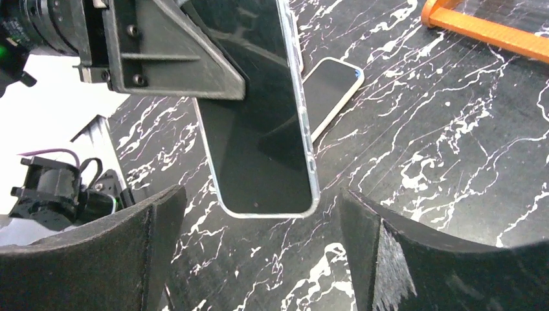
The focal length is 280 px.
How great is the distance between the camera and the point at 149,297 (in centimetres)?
10.4

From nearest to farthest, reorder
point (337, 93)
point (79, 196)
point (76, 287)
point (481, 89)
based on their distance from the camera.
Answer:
1. point (76, 287)
2. point (481, 89)
3. point (337, 93)
4. point (79, 196)

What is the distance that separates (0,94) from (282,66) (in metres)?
0.241

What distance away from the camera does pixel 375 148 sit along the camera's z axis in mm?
330

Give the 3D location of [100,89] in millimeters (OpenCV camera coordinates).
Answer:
(-399, -158, 634)

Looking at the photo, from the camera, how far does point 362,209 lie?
0.353 ft

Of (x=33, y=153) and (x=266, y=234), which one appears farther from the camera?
(x=33, y=153)

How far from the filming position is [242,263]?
0.342m

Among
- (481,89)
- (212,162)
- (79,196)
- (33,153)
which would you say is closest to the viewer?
(212,162)

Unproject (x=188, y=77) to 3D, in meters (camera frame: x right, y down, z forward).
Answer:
(-0.055, -0.051, 0.176)

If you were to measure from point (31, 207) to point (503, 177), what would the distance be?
550 millimetres

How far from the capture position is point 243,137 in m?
0.182

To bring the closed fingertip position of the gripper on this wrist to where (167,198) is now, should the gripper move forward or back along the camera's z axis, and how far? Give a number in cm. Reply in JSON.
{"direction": "back", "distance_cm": 2.6}

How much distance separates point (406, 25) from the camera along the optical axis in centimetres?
38.6

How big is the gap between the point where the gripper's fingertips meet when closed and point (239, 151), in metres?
0.046

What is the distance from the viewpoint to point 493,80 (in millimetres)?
303

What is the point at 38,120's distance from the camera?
599mm

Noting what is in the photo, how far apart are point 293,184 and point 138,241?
10.2 cm

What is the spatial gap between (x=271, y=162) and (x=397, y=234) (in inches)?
4.24

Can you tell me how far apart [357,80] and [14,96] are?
65.5cm

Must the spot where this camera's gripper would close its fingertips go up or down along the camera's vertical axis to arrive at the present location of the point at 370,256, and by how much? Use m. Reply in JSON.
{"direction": "down", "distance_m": 0.017}

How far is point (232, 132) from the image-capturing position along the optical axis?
184 mm

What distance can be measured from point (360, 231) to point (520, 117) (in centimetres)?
27.8

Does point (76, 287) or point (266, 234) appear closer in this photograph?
point (76, 287)

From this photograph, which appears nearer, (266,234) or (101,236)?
(101,236)

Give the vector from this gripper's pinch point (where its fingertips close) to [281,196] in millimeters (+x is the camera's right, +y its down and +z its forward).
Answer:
(12, 7, 36)

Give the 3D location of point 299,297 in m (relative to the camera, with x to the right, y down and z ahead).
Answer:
(0.026, 0.147, 0.297)
